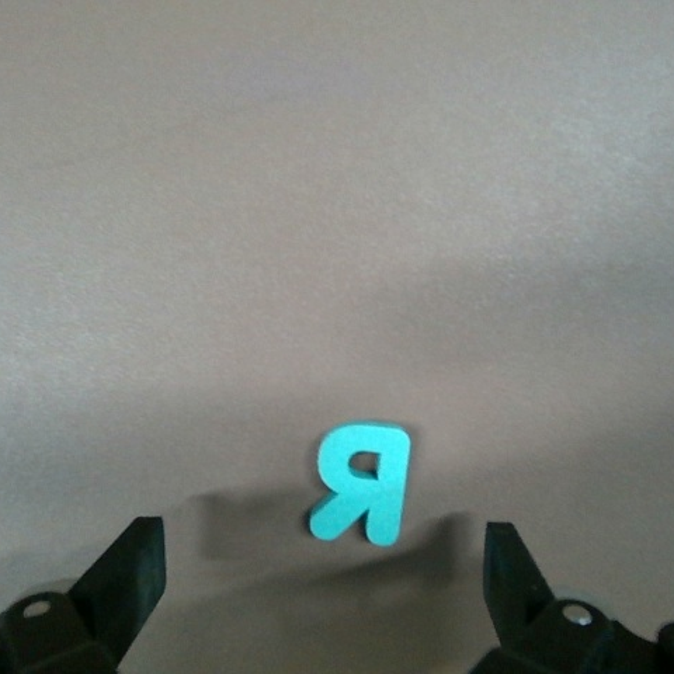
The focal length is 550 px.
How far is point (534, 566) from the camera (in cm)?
12.5
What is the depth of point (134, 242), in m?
0.155
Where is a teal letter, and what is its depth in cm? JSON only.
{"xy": [362, 485], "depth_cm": 15.3}
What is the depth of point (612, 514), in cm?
16.3
